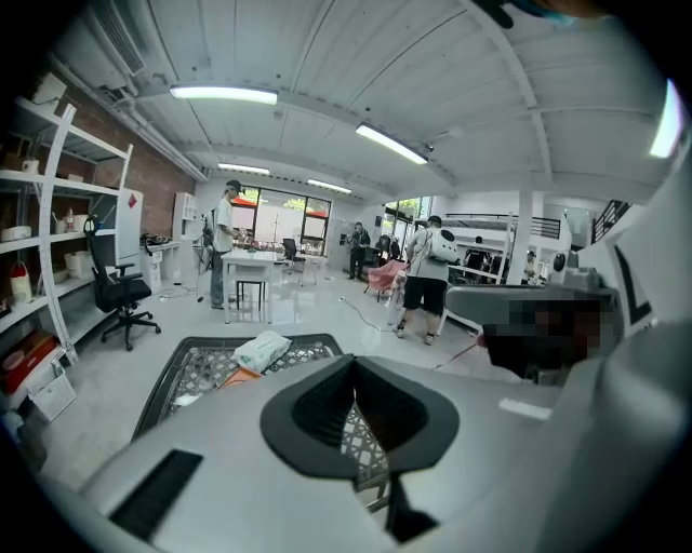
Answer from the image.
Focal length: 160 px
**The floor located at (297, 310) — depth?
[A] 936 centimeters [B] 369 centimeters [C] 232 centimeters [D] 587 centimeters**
C

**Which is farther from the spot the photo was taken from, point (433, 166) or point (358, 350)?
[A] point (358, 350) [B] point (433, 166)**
B

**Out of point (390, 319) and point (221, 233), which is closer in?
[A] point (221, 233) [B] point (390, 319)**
A

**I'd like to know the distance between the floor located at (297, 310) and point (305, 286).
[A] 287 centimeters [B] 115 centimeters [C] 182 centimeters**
B

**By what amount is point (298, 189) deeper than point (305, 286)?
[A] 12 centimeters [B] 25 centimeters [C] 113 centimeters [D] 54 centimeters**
C

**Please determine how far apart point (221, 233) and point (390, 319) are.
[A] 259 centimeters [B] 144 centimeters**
A

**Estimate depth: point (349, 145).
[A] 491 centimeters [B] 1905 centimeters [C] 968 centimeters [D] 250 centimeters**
D

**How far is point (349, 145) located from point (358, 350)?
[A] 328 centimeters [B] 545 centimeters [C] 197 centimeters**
A

